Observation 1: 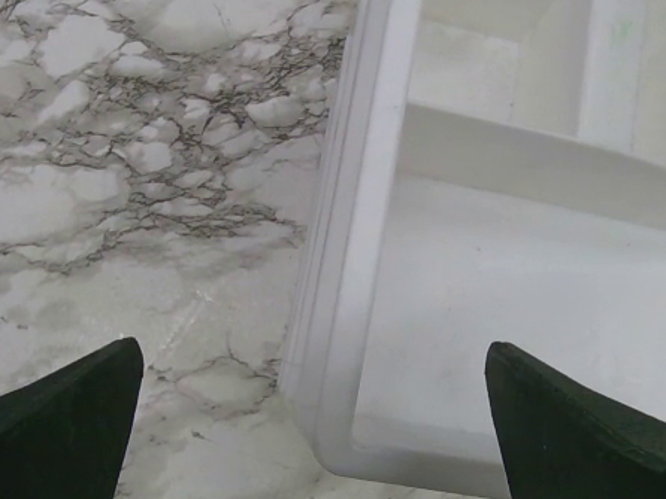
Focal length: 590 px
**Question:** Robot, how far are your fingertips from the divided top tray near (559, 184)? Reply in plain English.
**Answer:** Approximately 106 mm.

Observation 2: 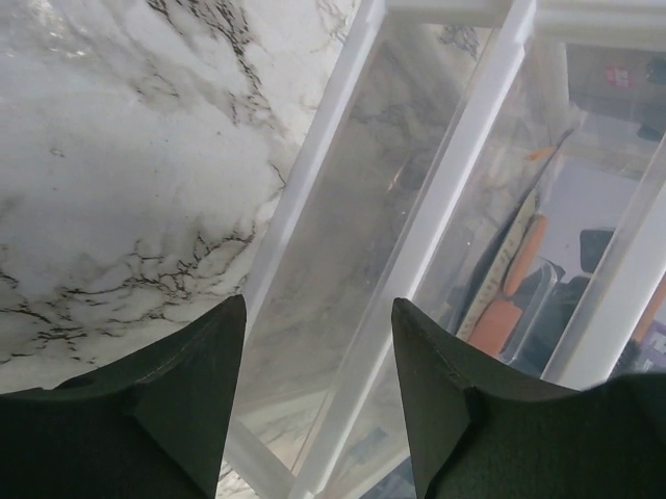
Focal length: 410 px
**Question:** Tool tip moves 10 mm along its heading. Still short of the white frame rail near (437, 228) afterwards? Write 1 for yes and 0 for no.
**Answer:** 1

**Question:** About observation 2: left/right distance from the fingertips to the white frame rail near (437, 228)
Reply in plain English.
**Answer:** Maybe 44 mm to the right.

